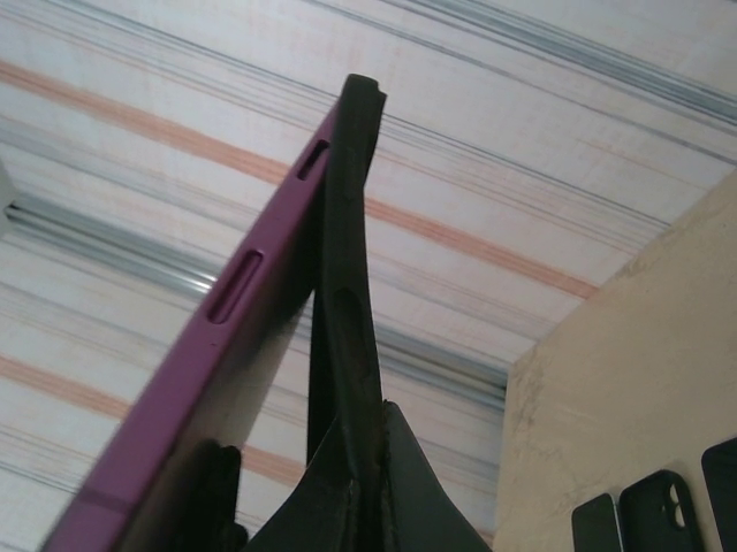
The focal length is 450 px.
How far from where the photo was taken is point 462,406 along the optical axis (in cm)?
80.4

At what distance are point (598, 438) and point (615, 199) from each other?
10.30 inches

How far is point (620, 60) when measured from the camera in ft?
1.291

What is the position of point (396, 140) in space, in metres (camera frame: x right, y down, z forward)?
(0.035, -0.152, 0.519)

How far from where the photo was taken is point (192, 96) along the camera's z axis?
55.0 centimetres

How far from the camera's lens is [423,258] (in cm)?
65.4

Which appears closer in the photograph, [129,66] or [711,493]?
[711,493]

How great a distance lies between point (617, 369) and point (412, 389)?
376mm

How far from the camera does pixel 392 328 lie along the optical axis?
2.669 feet

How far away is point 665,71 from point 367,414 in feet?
1.480

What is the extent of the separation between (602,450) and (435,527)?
0.504m

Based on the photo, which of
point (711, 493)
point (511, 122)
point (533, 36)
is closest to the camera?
point (711, 493)

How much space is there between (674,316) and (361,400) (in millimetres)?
473

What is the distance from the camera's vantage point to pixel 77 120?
63.5 cm

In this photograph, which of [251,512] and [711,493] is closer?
[711,493]

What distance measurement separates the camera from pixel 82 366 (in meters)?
0.708

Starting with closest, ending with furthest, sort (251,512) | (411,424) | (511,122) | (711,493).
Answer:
1. (711,493)
2. (511,122)
3. (251,512)
4. (411,424)

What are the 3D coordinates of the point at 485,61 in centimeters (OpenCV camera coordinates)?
(11.3, -20.0, 42.6)

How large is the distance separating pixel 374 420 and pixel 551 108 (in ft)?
1.462

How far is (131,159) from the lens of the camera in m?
0.666

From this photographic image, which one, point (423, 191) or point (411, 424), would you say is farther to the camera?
point (411, 424)

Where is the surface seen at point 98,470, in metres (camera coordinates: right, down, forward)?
(-0.038, 0.028, 0.064)

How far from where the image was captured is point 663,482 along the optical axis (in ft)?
1.217
